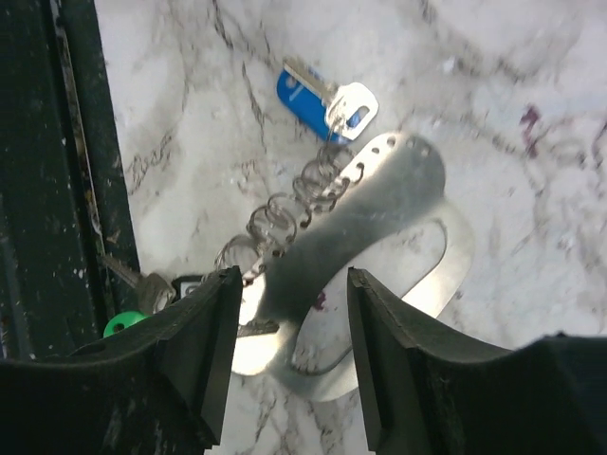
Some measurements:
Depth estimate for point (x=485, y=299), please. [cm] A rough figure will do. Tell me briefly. In this image, the depth of point (x=485, y=299) is roughly 18 cm.
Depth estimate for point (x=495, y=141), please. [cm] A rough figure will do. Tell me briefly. In this image, the depth of point (x=495, y=141) is roughly 18 cm.
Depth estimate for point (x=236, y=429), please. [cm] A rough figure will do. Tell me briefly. In this image, the depth of point (x=236, y=429) is roughly 20 cm.
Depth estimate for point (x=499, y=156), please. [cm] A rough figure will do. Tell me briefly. In this image, the depth of point (x=499, y=156) is roughly 18 cm.
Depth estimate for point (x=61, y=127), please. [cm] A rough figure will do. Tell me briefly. In this image, the depth of point (x=61, y=127) is roughly 21 cm.
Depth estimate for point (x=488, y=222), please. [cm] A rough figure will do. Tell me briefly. In this image, the depth of point (x=488, y=222) is roughly 18 cm.
